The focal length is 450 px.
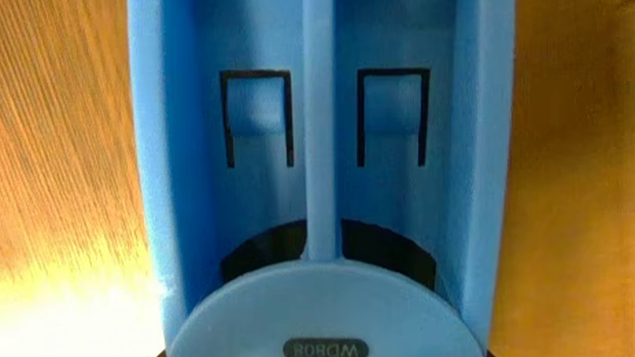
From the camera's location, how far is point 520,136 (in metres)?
0.12

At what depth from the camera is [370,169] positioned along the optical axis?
0.235 ft

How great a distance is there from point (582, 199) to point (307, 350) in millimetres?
97

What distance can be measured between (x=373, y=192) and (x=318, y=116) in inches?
0.68

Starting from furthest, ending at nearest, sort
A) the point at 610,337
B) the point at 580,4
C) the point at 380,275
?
the point at 610,337 > the point at 580,4 > the point at 380,275

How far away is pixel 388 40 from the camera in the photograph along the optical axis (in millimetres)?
68

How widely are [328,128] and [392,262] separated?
25mm

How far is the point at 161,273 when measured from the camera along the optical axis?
6.7cm

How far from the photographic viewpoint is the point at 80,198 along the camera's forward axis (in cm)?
13.5

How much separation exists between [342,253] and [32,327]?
0.429 ft

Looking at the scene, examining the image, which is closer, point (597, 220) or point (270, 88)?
point (270, 88)

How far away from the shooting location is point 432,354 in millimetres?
64

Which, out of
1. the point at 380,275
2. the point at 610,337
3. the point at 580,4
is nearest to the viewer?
the point at 380,275

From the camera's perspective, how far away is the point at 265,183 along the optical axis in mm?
74

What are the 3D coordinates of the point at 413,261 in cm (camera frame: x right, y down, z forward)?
(1.6, 1.4, 7.2)

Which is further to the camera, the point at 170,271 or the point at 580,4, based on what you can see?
the point at 580,4

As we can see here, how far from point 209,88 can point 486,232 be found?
48mm

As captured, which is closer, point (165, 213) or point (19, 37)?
point (165, 213)

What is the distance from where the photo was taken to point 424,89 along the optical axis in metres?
0.07

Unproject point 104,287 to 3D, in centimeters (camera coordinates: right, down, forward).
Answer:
(-6.7, 3.5, 14.1)

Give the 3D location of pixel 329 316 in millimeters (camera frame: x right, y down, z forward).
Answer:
(2, 20, 64)

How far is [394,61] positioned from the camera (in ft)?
0.23
